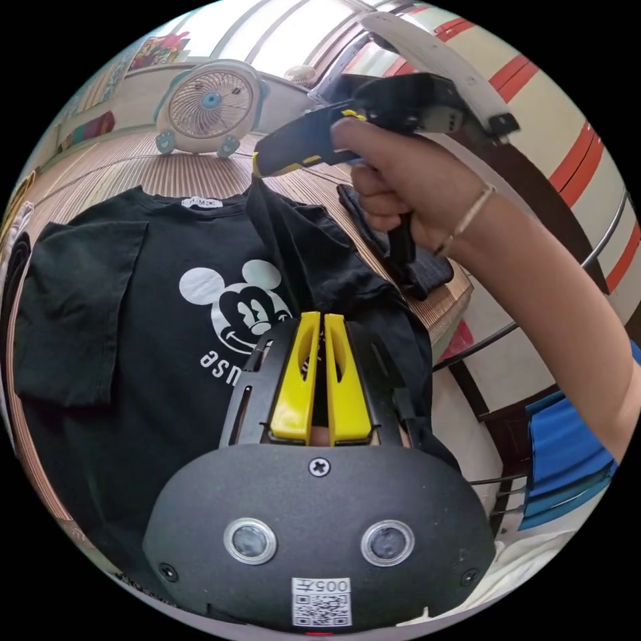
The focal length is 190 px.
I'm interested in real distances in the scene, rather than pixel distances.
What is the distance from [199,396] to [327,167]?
1070 millimetres

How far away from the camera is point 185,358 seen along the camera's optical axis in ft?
0.47

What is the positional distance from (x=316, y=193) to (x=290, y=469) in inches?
22.92

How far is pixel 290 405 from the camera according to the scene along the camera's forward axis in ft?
0.23

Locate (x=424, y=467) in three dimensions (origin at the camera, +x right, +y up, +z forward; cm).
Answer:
(3.2, -4.6, 4.5)

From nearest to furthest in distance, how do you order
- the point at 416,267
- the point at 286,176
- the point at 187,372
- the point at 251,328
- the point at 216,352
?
1. the point at 187,372
2. the point at 216,352
3. the point at 251,328
4. the point at 416,267
5. the point at 286,176

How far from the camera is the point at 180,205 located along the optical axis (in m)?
0.20

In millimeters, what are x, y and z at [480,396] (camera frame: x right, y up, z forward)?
(1424, -649, 1278)

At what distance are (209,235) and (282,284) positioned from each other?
12.9cm

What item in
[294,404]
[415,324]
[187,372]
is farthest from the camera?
[415,324]

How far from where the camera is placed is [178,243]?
7.28 inches

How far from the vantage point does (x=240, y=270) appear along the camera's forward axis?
0.22 meters

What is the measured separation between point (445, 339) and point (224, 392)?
523 millimetres

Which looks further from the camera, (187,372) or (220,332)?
(220,332)

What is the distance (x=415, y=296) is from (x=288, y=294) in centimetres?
27.1

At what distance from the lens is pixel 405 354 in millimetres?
271

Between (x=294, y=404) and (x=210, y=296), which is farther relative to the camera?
(x=210, y=296)

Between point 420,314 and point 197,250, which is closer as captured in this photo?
point 197,250

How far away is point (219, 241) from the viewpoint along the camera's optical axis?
221 mm

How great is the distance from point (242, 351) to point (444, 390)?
1.55 meters

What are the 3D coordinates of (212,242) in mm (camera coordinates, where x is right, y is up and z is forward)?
(-152, 113, 214)

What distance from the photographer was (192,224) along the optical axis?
208mm

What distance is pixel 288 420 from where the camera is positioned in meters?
0.07
